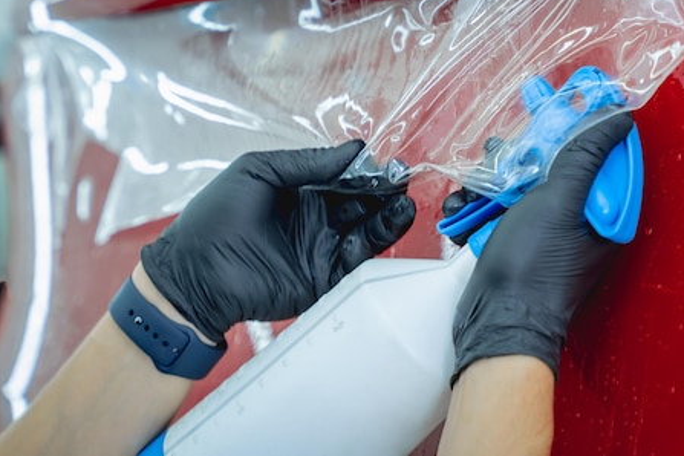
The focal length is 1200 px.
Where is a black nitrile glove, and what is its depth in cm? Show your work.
Pixel: (271, 239)
Edges: (158, 285), (403, 193)
Size in the image = √((403 − 158)² + (285 − 193)²) = 262 px
Real size ≈ 14.4 cm
Depth = focal length × real size / size in the image = 1200 × 14.4 / 262 = 66.0 cm
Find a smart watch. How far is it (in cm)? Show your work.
Pixel: (162, 335)
Edges: (114, 299), (208, 371)
Size in the image = √((208 − 114)² + (371 − 299)²) = 118 px
Real size ≈ 6.5 cm
Depth = focal length × real size / size in the image = 1200 × 6.5 / 118 = 66.1 cm
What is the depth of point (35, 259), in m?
0.836
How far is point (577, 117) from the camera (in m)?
0.575
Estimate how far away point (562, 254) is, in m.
0.570
